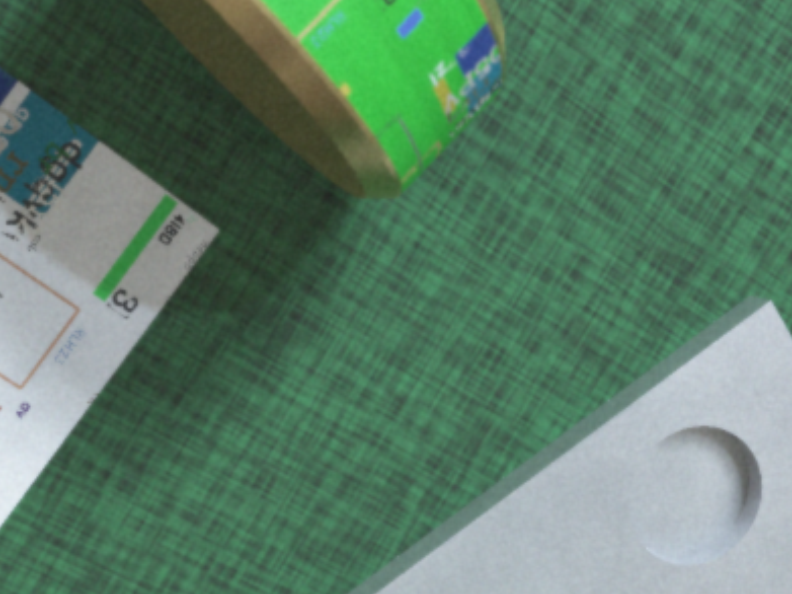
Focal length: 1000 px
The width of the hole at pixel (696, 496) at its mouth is 0.036 m.
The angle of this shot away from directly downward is 14 degrees.
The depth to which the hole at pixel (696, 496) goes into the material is 0.006 m.
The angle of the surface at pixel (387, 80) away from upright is 54 degrees.
